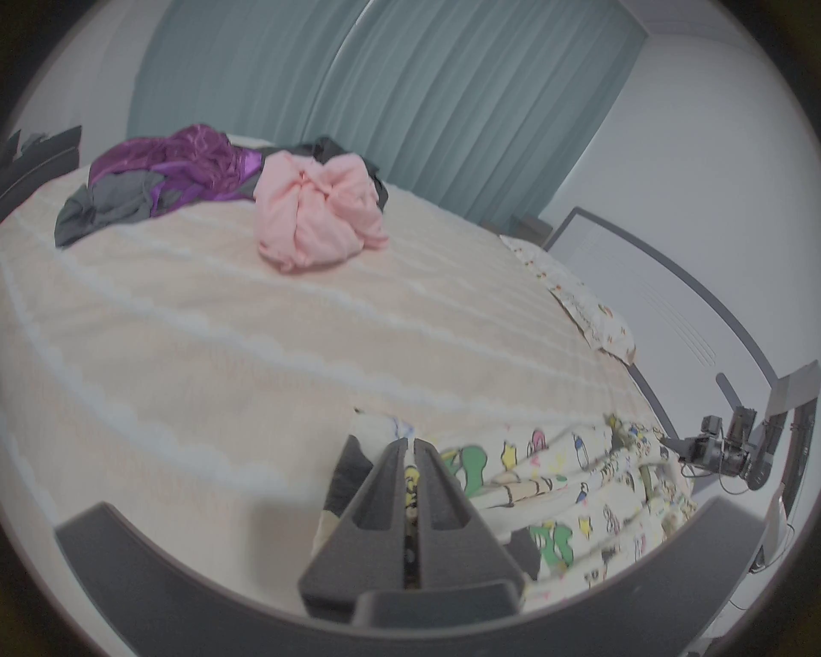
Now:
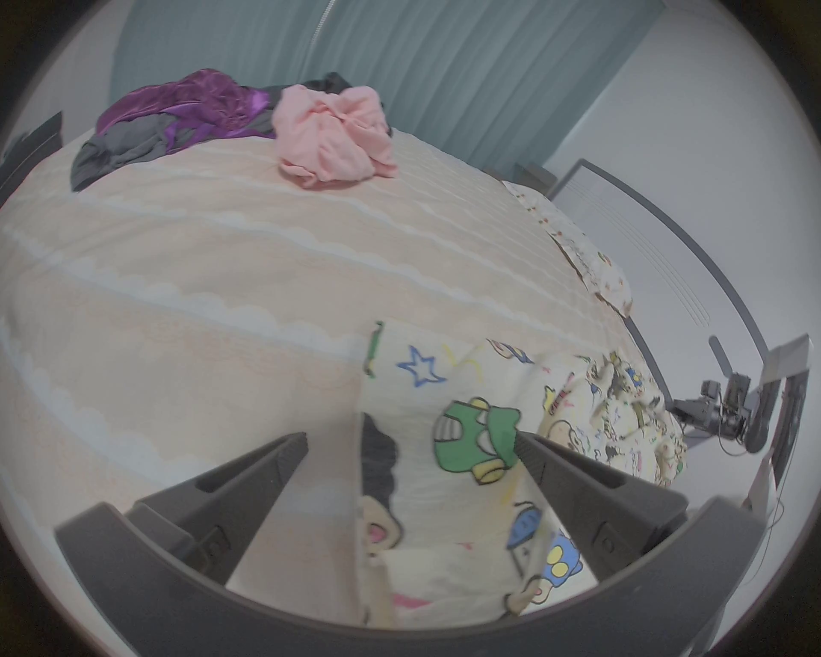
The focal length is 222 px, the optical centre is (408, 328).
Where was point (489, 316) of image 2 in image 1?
[479, 423]
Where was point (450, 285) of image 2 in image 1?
[435, 391]
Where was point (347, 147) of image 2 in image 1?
[327, 226]
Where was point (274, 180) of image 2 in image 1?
[251, 262]
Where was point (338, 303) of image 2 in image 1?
[299, 437]
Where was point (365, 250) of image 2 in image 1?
[338, 358]
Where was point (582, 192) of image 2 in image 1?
[578, 241]
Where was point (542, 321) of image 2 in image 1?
[542, 410]
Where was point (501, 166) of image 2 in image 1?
[498, 218]
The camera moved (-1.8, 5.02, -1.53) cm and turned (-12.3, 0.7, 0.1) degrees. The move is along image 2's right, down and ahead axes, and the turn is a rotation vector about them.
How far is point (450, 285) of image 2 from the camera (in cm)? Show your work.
Same point in image 1: (435, 391)
Lens distortion: small
Corrected for the turn = (435, 391) rotated by (12.3, -0.7, -0.1) degrees = (431, 342)
Shift in y = 342 - 285 = 57 px
Pixels from centre = 342 - 328 = 14 px
Depth = (focal length · move down - pixels from centre · move ahead) / shift = (222 · 5.02 - 14 · (-1.53)) / 57 = (1114.44 - (-21.42)) / 57 = 1135.86 / 57 = 19.9 cm
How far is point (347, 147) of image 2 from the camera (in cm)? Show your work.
Same point in image 1: (327, 226)
Lens distortion: too large to triangulate
Estimated depth ≈ 19.1 cm
